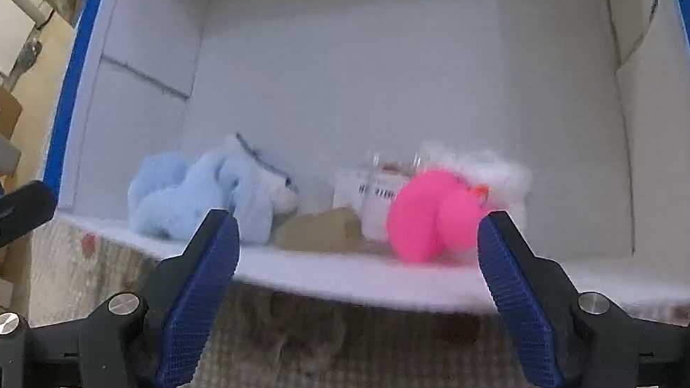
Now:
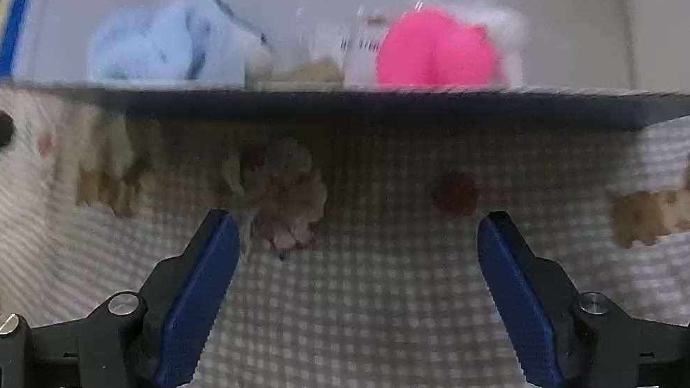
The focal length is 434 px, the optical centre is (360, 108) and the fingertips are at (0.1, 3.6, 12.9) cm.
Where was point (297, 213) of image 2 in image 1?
[321, 342]
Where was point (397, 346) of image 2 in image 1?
out of view
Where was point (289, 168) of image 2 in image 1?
[313, 305]
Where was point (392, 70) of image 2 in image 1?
[401, 233]
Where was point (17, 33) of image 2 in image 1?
[59, 167]
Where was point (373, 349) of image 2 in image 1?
out of view
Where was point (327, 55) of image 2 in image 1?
[346, 203]
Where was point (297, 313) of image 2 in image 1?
out of view
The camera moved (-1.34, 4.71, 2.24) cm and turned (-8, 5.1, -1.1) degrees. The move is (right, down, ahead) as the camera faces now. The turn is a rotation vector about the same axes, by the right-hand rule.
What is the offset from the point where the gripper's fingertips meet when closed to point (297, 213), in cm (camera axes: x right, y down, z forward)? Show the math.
Match in image 1: (321, 342)
Lens distortion: too large to triangulate
Depth by eye ≈ 21.2 cm
Right of the camera ≈ -3.2 cm
Down from the camera ≈ 5.3 cm
From the fingertips = (right, down, depth) - fingertips = (-3.2, 5.3, 21.2) - (0.1, 3.6, 12.9) = (-3.3, 1.7, 8.3) cm
Between the fingers? no
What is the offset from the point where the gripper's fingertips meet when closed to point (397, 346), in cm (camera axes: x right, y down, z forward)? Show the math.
Match in image 1: out of view, so can't triangulate
Depth by eye ≈ 16.6 cm
Right of the camera ≈ 1.6 cm
Down from the camera ≈ 10.2 cm
From the fingertips = (right, down, depth) - fingertips = (1.6, 10.2, 16.6) - (0.1, 3.6, 12.9) = (1.5, 6.6, 3.7) cm
Between the fingers? no
